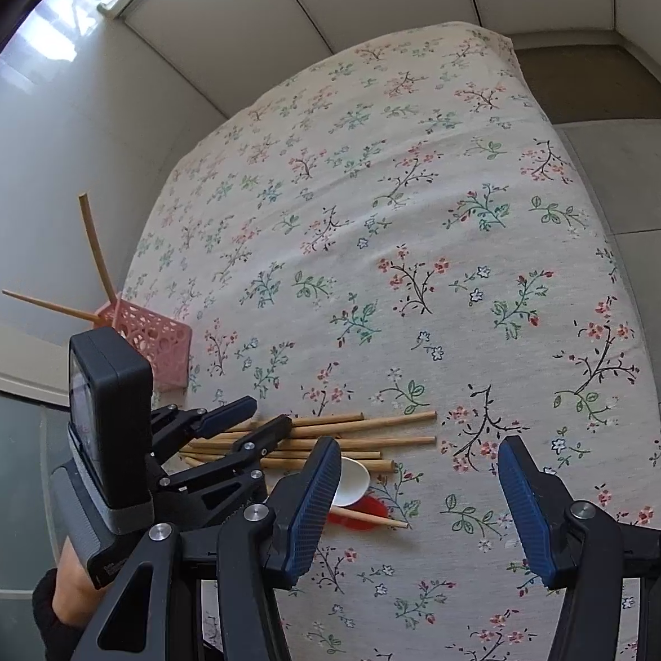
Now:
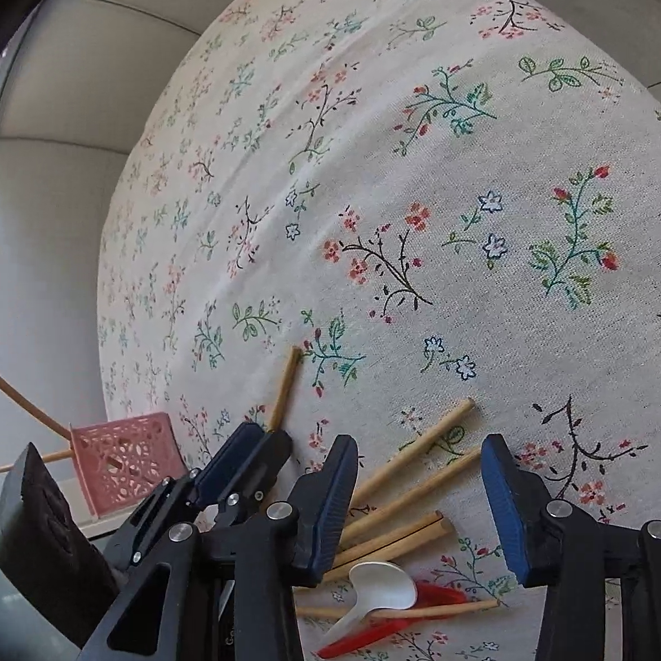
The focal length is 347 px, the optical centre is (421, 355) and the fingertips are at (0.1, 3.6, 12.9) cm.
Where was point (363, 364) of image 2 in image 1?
[377, 335]
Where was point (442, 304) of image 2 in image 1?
[437, 315]
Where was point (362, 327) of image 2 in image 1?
[386, 313]
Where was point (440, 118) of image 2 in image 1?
[475, 215]
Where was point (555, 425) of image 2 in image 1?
[477, 400]
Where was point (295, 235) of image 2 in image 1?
[363, 246]
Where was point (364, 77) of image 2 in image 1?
[443, 167]
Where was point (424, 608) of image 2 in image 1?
[354, 511]
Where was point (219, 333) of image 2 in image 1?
[277, 285]
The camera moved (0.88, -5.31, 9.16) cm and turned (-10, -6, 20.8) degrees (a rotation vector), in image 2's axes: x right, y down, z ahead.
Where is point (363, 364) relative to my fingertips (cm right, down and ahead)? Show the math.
Match in image 1: (377, 335)
Lens distortion: small
With the camera's turn undone = (377, 335) rotated by (10, 6, -20.8) degrees = (397, 286)
Parallax in y = 286 - 364 = -78 px
Pixels from centre = 286 - 355 = -69 px
Depth = (focal length * move down - pixels from centre * move ahead) / parallax = (347 * (-5.31) - (-69) * 9.16) / (-78) = (-1842.57 - (-632.04)) / (-78) = -1210.53 / (-78) = 15.5 cm
Right of the camera = (x - centre x) * depth / focal length = (363 - 421) * 15.5 / 347 = -2.6 cm
Down from the camera = (y - centre y) * depth / focal length = (364 - 355) * 15.5 / 347 = 0.4 cm
Offset = (right, down, depth) - fingertips = (-2.6, 0.4, 15.5) - (0.1, 3.6, 12.9) = (-2.7, -3.2, 2.6) cm
Between the fingers? no
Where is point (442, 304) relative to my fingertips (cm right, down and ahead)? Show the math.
Match in image 1: (437, 315)
Lens distortion: small
With the camera's turn undone = (437, 315) rotated by (10, 6, -20.8) degrees = (447, 242)
Parallax in y = 242 - 304 = -62 px
Pixels from centre = 242 - 355 = -113 px
Depth = (focal length * move down - pixels from centre * move ahead) / parallax = (347 * (-5.31) - (-113) * 9.16) / (-62) = (-1842.57 - (-1035.08)) / (-62) = -807.49 / (-62) = 13.0 cm
Right of the camera = (x - centre x) * depth / focal length = (442 - 421) * 13.0 / 347 = 0.8 cm
Down from the camera = (y - centre y) * depth / focal length = (304 - 355) * 13.0 / 347 = -1.9 cm
Offset = (right, down, depth) - fingertips = (0.8, -1.9, 13.0) - (0.1, 3.6, 12.9) = (0.7, -5.5, 0.1) cm
Between the fingers? no
